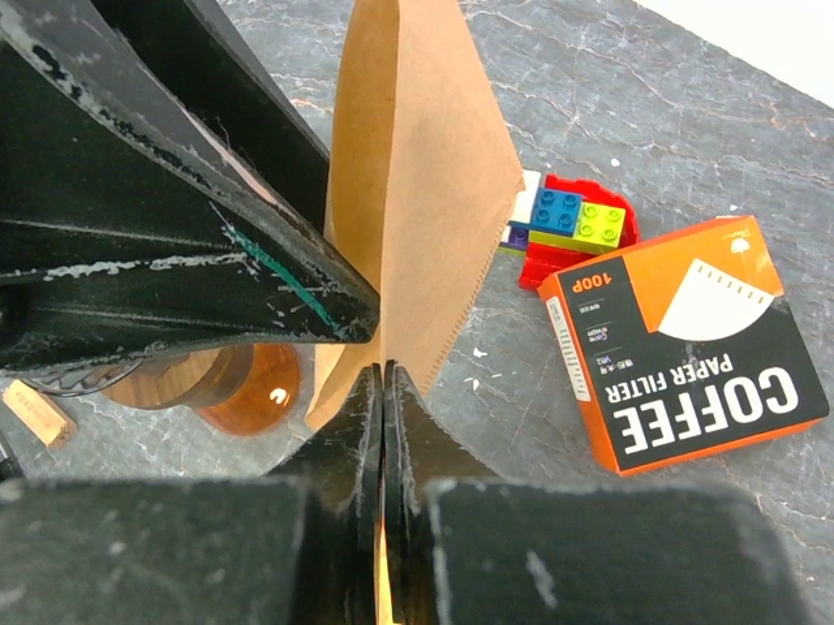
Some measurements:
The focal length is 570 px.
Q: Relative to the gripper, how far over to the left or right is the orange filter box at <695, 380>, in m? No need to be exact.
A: Right by 0.19m.
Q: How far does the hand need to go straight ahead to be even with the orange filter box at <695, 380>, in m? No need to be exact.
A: 0.11m.
